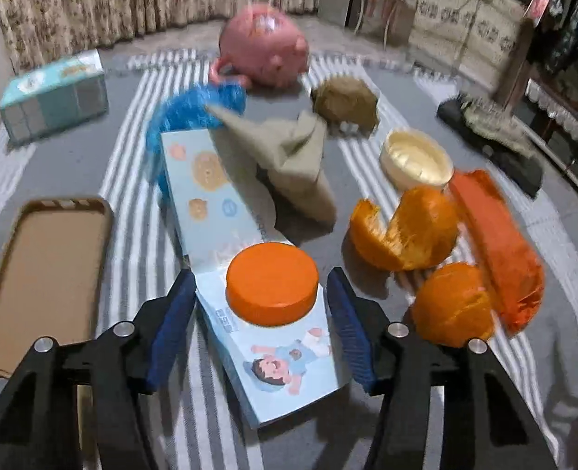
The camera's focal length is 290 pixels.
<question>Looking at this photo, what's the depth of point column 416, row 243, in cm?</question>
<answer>13.7 cm</answer>
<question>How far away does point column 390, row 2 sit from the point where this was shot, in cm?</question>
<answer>175.4 cm</answer>
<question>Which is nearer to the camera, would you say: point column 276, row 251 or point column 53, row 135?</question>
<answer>point column 276, row 251</answer>
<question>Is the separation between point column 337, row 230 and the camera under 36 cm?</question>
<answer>yes</answer>
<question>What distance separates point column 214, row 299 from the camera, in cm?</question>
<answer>11.7 cm</answer>
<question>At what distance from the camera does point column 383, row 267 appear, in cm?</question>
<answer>14.2 cm</answer>
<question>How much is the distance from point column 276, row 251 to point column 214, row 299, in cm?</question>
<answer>3.4 cm</answer>
